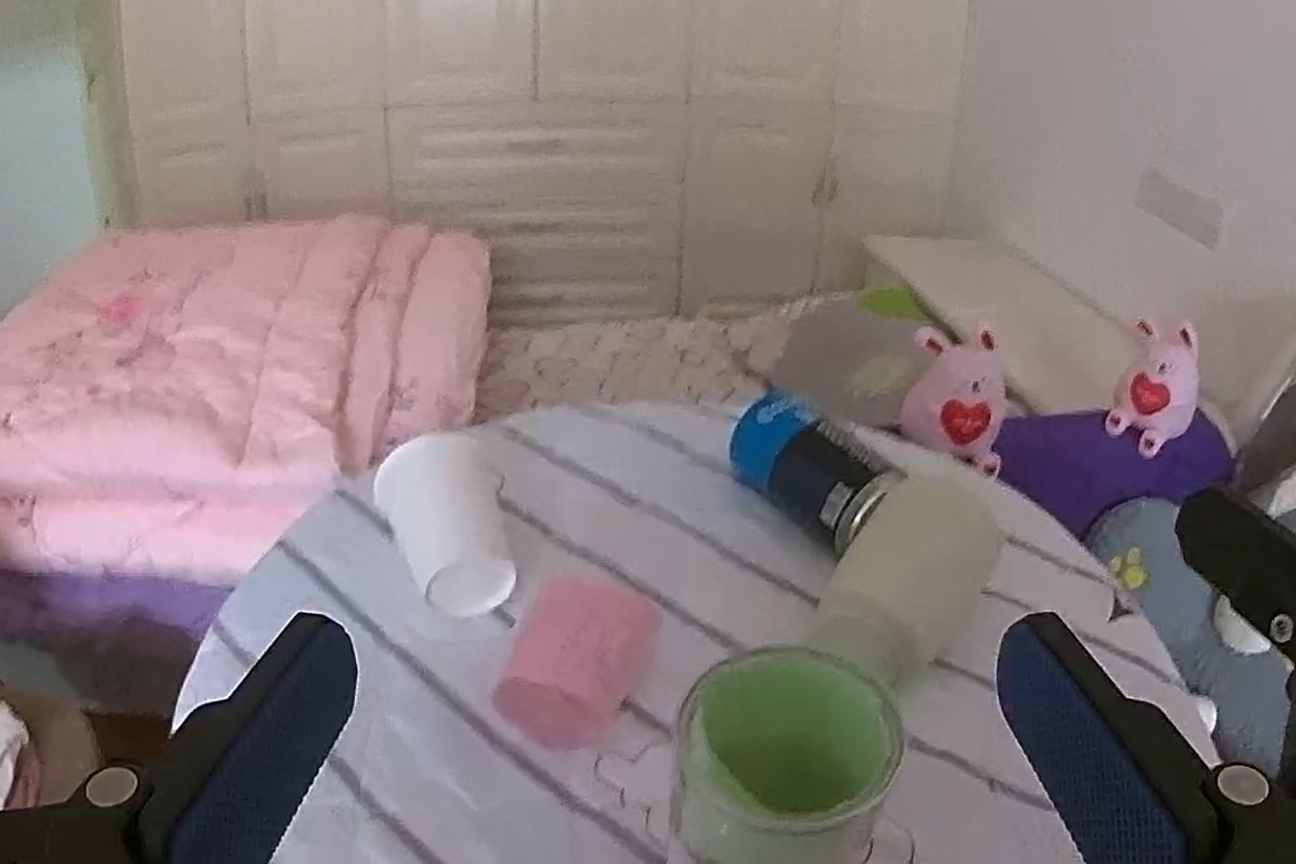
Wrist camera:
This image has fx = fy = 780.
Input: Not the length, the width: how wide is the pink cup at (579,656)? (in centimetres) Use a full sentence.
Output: The span of the pink cup at (579,656) from edge to edge is 5.9 cm.
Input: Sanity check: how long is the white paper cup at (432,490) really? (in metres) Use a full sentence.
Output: The longest measurement of the white paper cup at (432,490) is around 0.103 m.
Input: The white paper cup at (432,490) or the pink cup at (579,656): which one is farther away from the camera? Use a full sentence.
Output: Comparing how far the white paper cup at (432,490) and the pink cup at (579,656) are from the camera, the farther is the white paper cup.
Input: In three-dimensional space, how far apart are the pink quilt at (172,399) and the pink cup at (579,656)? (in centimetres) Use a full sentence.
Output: The straight-line distance between the pink quilt at (172,399) and the pink cup at (579,656) is 80.5 cm.
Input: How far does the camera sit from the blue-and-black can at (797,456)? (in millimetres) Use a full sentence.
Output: The distance between the lens and the blue-and-black can at (797,456) is 466 mm.
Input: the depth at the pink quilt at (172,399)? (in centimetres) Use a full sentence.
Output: The estimated depth of the pink quilt at (172,399) from the camera is 85.2 cm.
